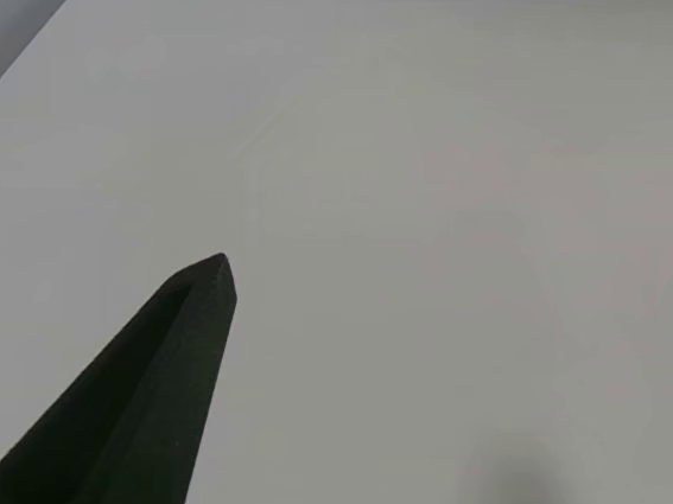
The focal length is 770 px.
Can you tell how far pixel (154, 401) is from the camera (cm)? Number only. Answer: 9.2
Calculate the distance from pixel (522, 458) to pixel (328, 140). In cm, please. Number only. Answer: 16.7
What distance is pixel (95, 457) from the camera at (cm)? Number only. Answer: 8.4
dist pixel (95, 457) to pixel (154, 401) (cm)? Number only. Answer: 1.0
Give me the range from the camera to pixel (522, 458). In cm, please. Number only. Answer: 19.4
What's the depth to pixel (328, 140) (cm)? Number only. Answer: 31.9
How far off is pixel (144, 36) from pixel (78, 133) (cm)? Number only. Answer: 8.8
